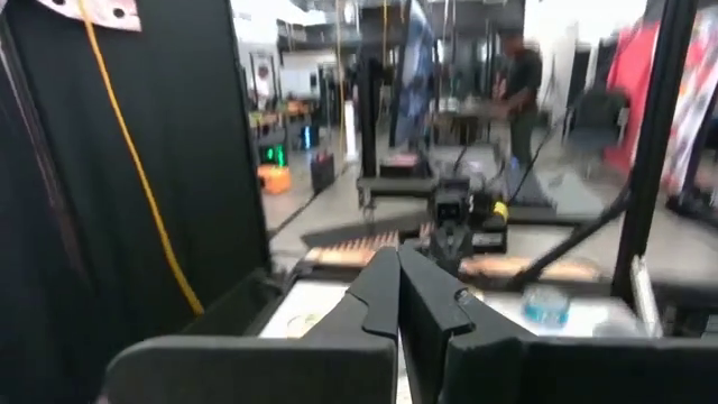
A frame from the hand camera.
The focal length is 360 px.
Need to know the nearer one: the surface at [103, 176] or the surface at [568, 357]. surface at [568, 357]
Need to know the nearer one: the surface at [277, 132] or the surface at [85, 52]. surface at [85, 52]
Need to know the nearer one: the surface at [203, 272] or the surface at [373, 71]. surface at [373, 71]
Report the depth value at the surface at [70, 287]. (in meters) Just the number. 1.44
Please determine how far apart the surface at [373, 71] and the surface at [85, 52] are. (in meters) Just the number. 1.16
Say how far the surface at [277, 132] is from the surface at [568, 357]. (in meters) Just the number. 5.71
